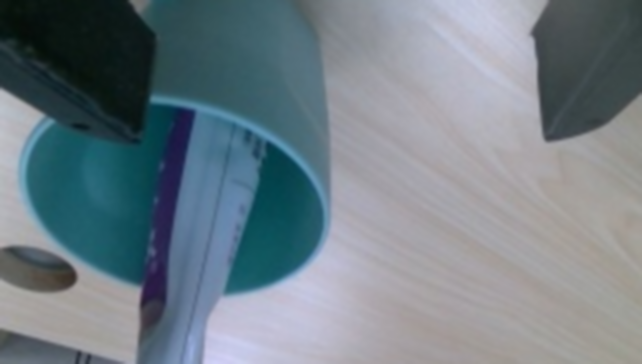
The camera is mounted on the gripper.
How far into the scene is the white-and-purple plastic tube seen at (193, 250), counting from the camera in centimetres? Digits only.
16.5
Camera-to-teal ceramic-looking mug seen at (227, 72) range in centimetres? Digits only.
14.4
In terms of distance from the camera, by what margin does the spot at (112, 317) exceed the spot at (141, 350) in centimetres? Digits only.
24.2
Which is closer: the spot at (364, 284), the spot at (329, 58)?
spot at (329, 58)
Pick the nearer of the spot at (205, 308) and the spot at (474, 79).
spot at (205, 308)
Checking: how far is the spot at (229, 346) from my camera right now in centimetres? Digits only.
42.9
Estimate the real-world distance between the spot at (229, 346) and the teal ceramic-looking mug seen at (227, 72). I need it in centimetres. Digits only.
32.9
